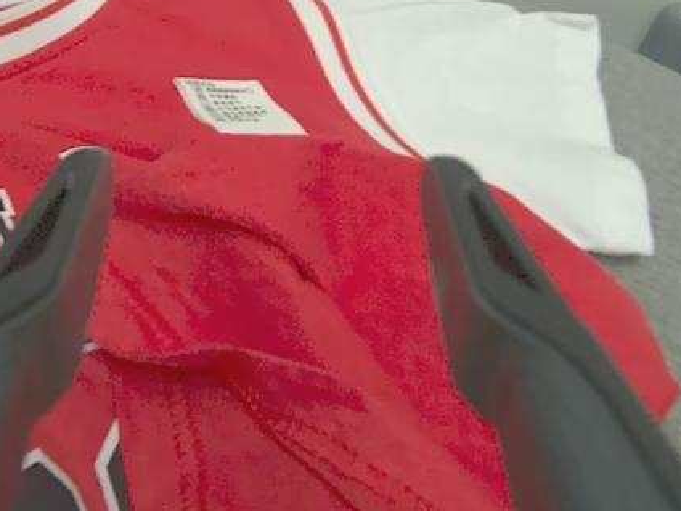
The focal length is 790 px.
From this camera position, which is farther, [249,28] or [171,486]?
[249,28]

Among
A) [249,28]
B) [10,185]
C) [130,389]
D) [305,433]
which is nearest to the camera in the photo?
[305,433]

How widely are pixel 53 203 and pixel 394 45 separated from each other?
0.219 m

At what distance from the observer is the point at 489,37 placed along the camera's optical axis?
12.30 inches

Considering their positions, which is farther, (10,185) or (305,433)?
(10,185)

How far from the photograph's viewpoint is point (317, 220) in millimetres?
180

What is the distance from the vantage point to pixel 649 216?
0.265 meters

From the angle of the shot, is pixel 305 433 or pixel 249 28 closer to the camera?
pixel 305 433

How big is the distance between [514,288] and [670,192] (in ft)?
0.690

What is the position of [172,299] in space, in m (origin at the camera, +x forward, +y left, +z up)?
(0.176, 0.037, -0.009)

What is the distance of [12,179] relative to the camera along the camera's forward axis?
0.697ft

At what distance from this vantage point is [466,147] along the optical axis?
0.258m

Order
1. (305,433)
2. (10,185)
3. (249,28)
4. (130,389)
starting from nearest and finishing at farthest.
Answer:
(305,433) < (130,389) < (10,185) < (249,28)

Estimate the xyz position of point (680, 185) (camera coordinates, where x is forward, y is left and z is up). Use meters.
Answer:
(0.279, -0.116, 0.025)

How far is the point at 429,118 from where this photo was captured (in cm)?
27.1

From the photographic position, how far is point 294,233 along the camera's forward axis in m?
0.173

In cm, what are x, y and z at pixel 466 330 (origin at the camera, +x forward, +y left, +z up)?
(9.1, -1.4, -0.8)

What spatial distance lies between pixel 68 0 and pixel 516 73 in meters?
0.168

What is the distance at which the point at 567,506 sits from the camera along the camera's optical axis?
72 mm

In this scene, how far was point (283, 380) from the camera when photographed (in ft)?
0.541

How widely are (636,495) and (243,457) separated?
111 mm

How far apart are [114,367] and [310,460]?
0.053 m

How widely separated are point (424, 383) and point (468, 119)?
0.132m
